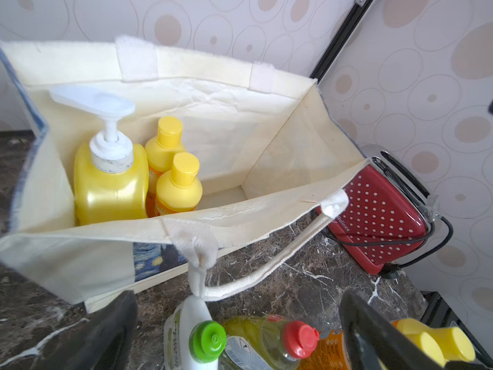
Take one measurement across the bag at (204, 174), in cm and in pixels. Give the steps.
Real span ≈ 30.6 cm
Opposite edges: (22, 174), (355, 174)
Span in pixels = 355 - 22 = 333 px
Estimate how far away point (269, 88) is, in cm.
30.2
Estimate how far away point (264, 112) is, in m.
0.333
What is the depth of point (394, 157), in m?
0.537
